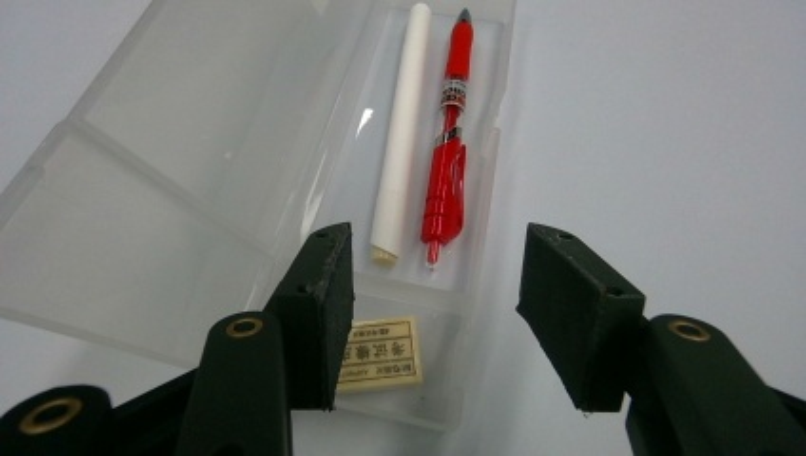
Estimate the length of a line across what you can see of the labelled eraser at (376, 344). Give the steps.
Physical size ≈ 2.2 cm
Opposite edges: (374, 320), (381, 388)
Size in pixels = √((381 − 374)² + (388 − 320)²) = 68 px
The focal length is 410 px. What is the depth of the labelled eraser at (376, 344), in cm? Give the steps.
Distance = focal length × physical size ÷ size in pixels = 410 × 2.2 ÷ 68 = 13.3 cm
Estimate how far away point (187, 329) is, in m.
0.138
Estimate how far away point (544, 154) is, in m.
0.191
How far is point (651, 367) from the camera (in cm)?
6.5
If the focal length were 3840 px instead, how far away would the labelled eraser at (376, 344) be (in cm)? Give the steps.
Distance = focal length × physical size ÷ size in pixels = 3840 × 2.2 ÷ 68 = 124.2 cm
